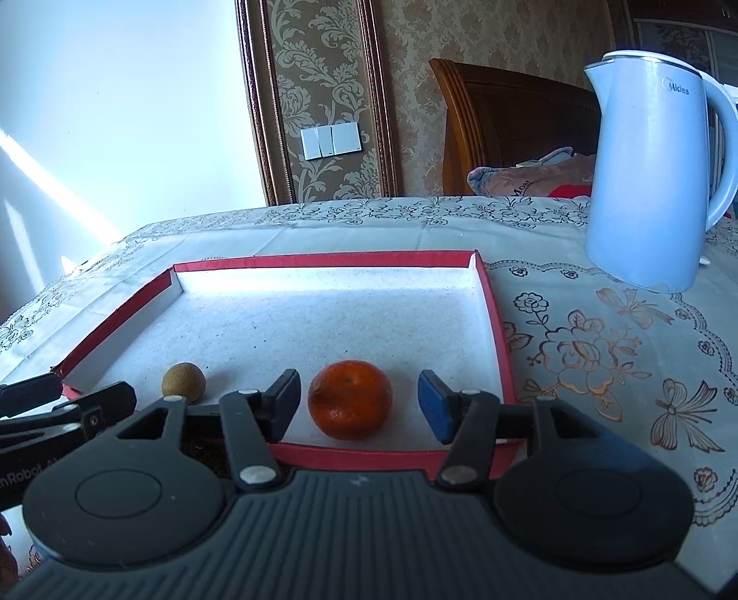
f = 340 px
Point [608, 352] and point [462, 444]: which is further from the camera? Point [608, 352]
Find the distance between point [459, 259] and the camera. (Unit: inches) Roughly 11 inches
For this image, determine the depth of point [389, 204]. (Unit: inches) Roughly 22 inches
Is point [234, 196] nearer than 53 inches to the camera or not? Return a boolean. True
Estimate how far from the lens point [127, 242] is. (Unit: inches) Roughly 24 inches
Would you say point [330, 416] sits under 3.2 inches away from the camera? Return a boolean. False
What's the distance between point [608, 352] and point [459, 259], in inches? Roughly 6 inches
